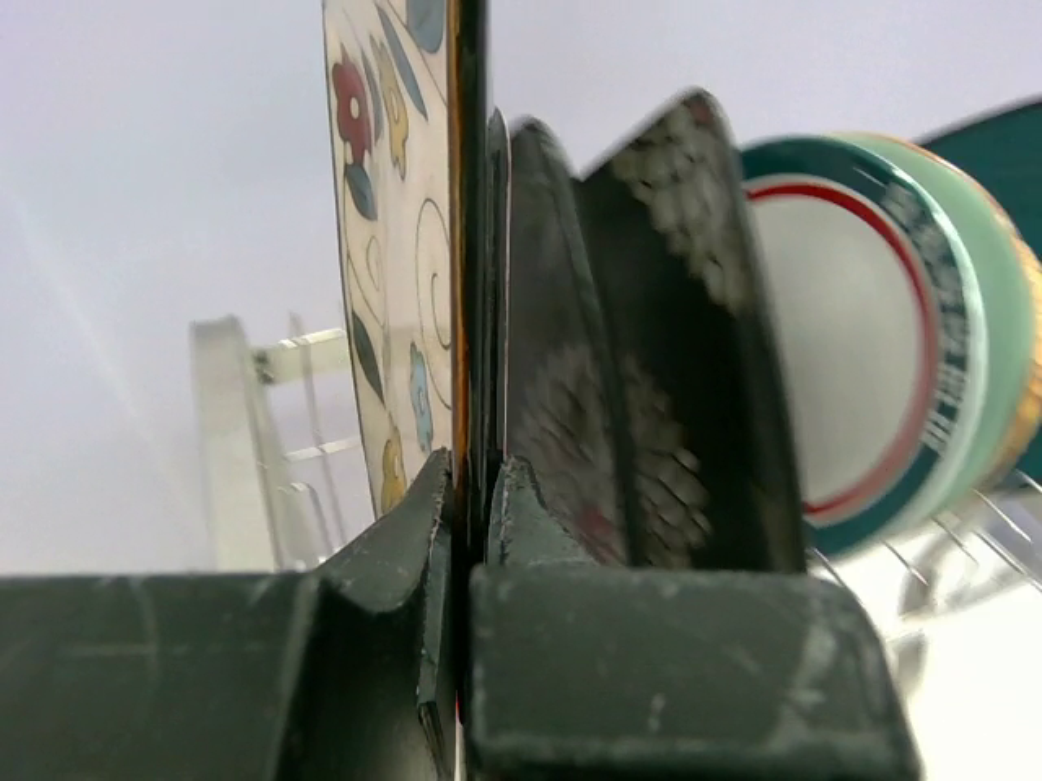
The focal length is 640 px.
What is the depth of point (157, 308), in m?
0.397
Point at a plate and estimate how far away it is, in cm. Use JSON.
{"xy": [870, 269], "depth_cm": 25.6}
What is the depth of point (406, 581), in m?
0.076
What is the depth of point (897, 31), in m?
0.520
